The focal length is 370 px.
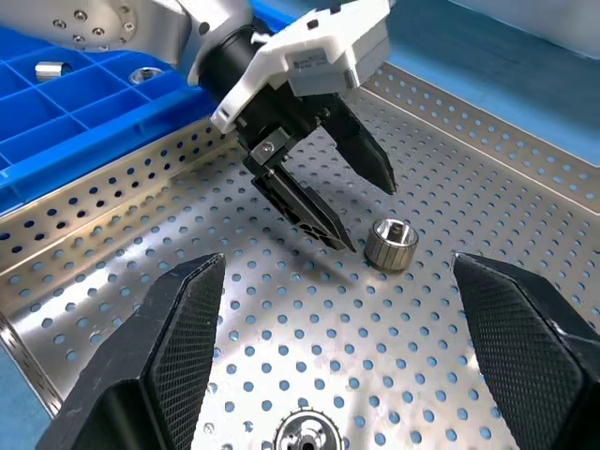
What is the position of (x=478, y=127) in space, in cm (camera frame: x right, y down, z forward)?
(18.5, -9.9, 36.4)

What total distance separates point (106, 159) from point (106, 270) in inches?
3.02

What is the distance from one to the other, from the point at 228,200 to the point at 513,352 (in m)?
0.25

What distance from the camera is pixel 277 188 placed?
0.23m

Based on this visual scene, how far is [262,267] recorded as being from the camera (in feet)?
0.86

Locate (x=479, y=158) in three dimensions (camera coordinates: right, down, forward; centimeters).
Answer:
(18.5, -6.7, 36.3)

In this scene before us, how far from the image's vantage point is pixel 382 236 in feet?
0.87

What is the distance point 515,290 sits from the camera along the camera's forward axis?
0.246 feet

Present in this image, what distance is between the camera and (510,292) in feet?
0.25

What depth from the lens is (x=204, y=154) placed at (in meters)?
0.32

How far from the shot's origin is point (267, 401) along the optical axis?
208mm

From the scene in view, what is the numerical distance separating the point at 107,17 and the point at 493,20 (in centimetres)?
59.5

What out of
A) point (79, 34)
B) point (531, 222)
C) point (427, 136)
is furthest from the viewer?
point (427, 136)

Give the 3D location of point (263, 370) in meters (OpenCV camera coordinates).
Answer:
(-0.018, 0.086, 0.219)

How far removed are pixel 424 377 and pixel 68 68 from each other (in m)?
0.40

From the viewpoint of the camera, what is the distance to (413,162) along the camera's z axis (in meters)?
0.35

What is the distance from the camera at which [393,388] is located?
219mm

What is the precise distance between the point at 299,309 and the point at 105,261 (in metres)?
0.14

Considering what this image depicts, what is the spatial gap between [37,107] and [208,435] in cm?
29.7

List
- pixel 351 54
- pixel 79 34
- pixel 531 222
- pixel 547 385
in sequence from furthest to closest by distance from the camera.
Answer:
pixel 531 222 → pixel 79 34 → pixel 351 54 → pixel 547 385

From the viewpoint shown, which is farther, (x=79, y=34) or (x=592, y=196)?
(x=592, y=196)

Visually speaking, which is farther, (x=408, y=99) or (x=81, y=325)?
(x=408, y=99)

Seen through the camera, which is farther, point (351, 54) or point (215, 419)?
point (215, 419)
